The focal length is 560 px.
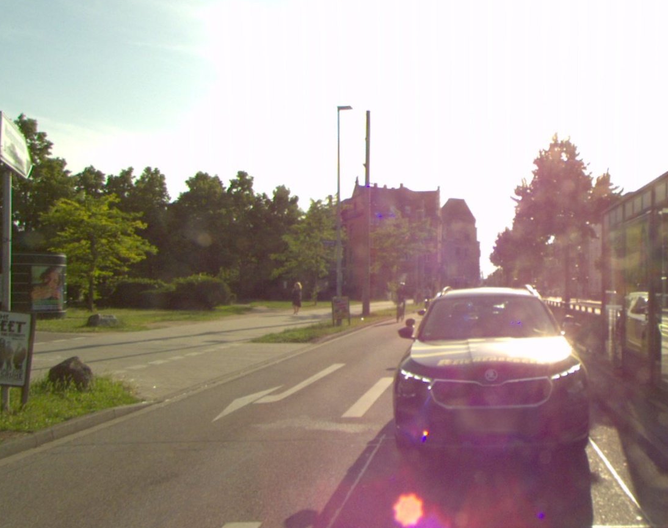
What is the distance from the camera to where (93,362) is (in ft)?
43.7

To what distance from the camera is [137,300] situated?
4094 centimetres

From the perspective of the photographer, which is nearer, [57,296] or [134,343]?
[134,343]

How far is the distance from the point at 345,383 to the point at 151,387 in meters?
3.18

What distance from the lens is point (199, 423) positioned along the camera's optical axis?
776 centimetres

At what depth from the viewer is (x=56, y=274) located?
2538 centimetres

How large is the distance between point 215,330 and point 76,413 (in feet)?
41.0

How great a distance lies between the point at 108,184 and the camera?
5164 cm

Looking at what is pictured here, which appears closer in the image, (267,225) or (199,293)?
(199,293)

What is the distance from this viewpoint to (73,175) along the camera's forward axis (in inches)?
2151

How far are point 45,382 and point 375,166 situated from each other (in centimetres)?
2378

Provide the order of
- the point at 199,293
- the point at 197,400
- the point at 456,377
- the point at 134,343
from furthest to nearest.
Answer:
the point at 199,293, the point at 134,343, the point at 197,400, the point at 456,377

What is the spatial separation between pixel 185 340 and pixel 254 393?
8.40 meters

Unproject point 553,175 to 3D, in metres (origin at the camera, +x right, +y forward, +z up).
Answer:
(6.51, 15.41, 2.64)

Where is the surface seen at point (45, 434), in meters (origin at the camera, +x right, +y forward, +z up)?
(-3.10, 7.31, -1.96)

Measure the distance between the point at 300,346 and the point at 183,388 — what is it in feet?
23.1

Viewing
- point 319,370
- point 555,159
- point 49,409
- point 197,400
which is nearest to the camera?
point 49,409

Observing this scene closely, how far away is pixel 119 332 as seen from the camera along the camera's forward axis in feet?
67.3

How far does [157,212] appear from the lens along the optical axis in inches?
2128

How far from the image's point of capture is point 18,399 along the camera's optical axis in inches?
298

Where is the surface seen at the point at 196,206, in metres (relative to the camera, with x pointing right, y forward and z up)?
(-11.25, 55.30, 5.06)

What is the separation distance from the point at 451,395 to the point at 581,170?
1411cm
